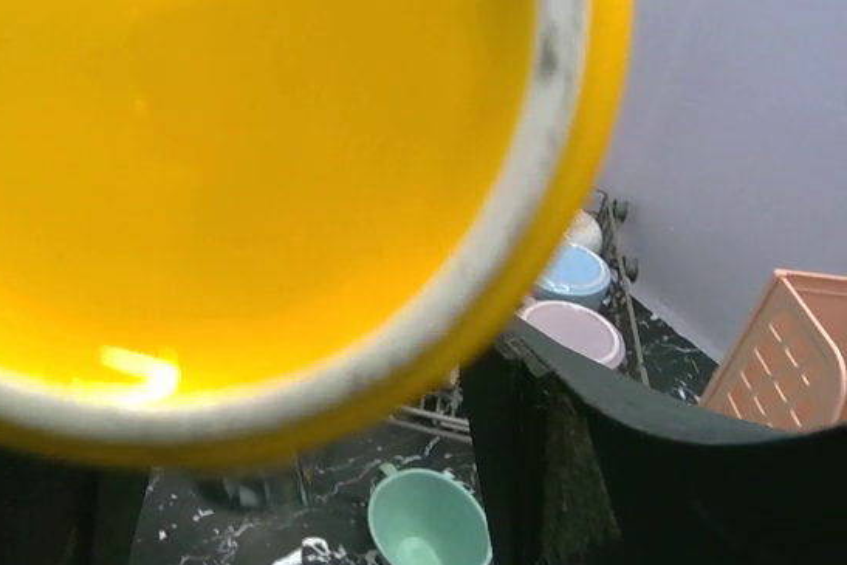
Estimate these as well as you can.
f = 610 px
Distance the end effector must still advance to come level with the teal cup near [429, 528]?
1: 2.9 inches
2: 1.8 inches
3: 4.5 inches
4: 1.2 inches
2
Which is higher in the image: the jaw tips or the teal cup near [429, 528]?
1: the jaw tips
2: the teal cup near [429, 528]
1
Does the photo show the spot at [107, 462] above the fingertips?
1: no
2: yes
1
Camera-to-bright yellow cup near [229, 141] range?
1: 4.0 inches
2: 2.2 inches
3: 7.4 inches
2
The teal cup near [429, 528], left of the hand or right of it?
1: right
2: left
1
